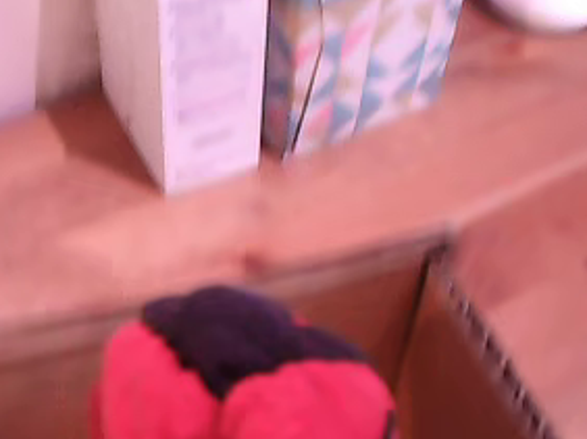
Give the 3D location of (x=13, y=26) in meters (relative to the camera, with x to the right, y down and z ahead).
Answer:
(-0.139, -0.097, 0.463)

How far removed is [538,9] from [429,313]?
362 millimetres

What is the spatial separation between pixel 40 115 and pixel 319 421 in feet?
1.428

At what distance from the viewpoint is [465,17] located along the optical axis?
57.0 centimetres

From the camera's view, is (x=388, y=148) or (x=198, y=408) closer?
(x=198, y=408)

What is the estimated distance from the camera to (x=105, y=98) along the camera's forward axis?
1.665 ft

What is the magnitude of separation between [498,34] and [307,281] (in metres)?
0.377

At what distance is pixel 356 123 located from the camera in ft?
1.611

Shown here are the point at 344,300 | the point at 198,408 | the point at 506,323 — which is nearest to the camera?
the point at 198,408

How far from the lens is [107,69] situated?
19.01 inches

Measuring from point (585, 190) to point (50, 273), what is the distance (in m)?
0.260

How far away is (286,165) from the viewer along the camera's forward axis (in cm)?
47.7

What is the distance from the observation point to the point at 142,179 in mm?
465

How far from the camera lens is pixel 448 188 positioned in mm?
473

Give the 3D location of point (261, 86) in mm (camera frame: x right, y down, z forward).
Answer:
(-15, -61, 438)

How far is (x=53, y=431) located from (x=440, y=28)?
315 mm

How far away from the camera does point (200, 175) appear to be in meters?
0.459

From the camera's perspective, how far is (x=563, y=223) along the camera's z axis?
461mm

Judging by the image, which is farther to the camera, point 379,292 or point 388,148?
point 388,148

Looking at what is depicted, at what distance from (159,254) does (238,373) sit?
34.3cm

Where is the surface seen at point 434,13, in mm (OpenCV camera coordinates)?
(66, -98, 468)

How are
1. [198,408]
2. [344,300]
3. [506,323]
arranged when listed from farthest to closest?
[506,323] → [344,300] → [198,408]

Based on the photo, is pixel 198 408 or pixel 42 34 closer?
pixel 198 408
